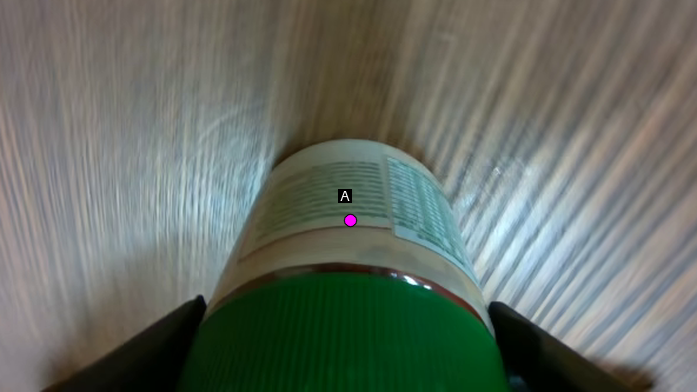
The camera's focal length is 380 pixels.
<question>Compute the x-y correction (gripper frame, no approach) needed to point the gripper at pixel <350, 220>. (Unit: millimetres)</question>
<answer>right 1, up 28</answer>
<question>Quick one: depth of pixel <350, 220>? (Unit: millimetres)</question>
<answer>83</answer>
